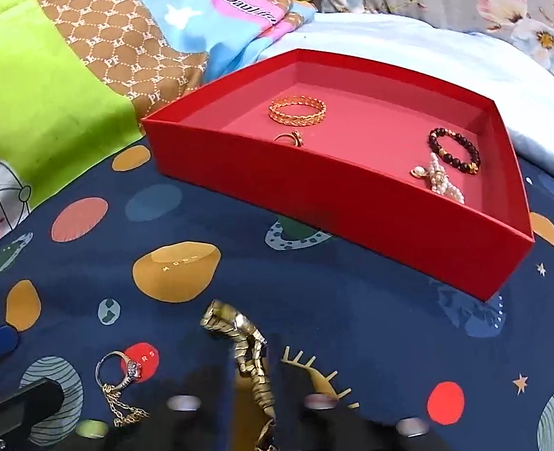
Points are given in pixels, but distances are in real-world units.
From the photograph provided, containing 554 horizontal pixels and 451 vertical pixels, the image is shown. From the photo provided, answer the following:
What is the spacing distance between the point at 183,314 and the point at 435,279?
130mm

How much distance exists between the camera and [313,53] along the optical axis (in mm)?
322

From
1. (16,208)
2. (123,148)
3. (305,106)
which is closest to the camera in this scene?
(16,208)

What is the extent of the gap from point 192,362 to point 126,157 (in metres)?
0.203

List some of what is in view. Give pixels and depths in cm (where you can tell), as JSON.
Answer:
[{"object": "silver ring", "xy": [120, 367]}, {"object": "red tray", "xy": [328, 197], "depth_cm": 15.1}, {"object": "gold watch", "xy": [244, 348], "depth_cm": 11.4}, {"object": "dark bead bracelet", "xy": [454, 151]}, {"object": "gold bangle", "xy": [297, 111]}, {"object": "small gold ring", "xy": [292, 136]}]

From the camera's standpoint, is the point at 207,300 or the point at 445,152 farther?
the point at 445,152

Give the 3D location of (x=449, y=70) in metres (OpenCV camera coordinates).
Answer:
(0.270, -0.253, 0.370)

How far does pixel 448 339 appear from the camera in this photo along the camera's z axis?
0.389 feet

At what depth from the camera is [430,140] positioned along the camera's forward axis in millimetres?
247

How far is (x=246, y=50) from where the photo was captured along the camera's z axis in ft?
1.204

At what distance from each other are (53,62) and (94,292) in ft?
0.839

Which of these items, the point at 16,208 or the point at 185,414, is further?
the point at 16,208

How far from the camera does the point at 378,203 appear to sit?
137 mm

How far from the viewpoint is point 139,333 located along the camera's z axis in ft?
0.411

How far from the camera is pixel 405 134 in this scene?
260 millimetres

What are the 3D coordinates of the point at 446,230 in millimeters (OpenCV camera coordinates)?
(78, 0, 122)

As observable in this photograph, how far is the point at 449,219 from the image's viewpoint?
118 millimetres

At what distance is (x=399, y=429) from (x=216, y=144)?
6.29 inches
